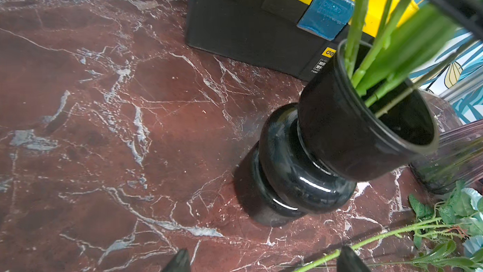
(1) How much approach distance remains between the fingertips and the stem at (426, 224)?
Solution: Approx. 8.2 inches.
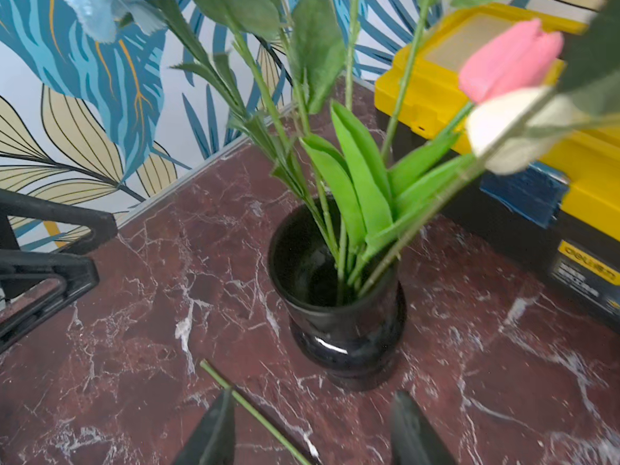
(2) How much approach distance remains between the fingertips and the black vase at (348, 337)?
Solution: Approx. 5.1 inches.
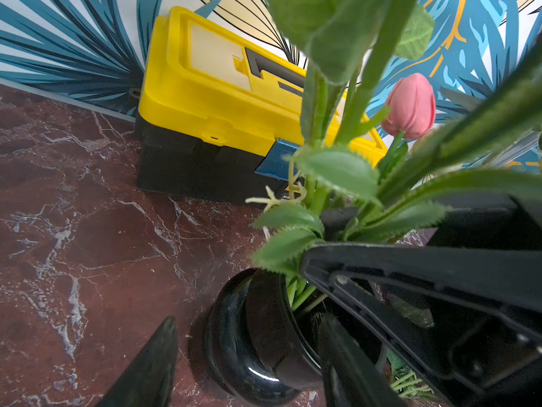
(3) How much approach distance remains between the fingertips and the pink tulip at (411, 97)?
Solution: Approx. 4.8 inches.
